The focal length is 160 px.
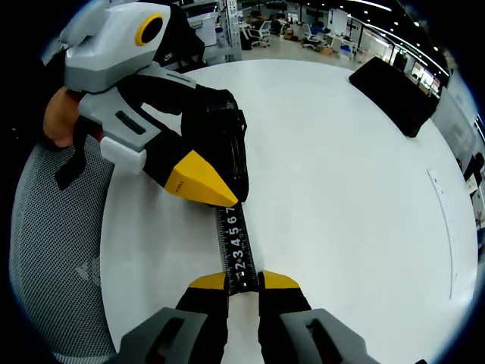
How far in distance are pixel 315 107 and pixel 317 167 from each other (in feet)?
0.433

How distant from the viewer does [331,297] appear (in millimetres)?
110

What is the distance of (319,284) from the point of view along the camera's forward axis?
118 mm

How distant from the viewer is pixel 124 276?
127 millimetres

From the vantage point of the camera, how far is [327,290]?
0.114 meters

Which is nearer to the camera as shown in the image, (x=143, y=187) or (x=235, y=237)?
(x=235, y=237)

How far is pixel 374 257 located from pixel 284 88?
315 mm

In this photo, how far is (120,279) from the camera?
0.409 ft

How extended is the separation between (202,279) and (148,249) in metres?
0.097

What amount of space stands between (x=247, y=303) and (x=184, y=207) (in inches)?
4.53

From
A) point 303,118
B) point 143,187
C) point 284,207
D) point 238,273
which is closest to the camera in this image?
point 238,273

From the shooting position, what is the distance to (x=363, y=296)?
0.102 m

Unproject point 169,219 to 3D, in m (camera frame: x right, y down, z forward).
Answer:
(-0.081, 0.029, 0.158)

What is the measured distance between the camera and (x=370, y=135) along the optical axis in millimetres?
188

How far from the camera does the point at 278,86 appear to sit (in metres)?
0.270

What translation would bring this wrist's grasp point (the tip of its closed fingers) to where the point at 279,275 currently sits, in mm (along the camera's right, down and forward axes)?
(19, -7, -31)

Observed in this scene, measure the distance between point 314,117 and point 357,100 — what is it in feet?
0.529

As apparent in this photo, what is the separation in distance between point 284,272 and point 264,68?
0.444m

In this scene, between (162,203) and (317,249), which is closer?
(317,249)

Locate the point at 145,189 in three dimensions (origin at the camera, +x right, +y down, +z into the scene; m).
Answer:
(-0.126, -0.004, 0.177)

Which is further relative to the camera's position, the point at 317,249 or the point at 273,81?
the point at 273,81

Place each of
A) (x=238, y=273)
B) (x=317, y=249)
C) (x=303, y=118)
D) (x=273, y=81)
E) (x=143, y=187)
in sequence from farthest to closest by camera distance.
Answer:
(x=273, y=81), (x=303, y=118), (x=143, y=187), (x=317, y=249), (x=238, y=273)

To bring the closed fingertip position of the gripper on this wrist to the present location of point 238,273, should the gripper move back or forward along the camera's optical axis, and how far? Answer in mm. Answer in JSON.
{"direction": "back", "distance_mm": 21}

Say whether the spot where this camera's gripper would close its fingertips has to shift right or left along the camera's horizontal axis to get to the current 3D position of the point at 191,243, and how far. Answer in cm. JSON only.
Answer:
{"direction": "left", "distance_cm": 5.5}

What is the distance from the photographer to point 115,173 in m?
0.196

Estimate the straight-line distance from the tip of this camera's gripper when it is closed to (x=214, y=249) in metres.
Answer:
0.036

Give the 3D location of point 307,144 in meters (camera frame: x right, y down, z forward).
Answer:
(0.079, -0.060, 0.186)
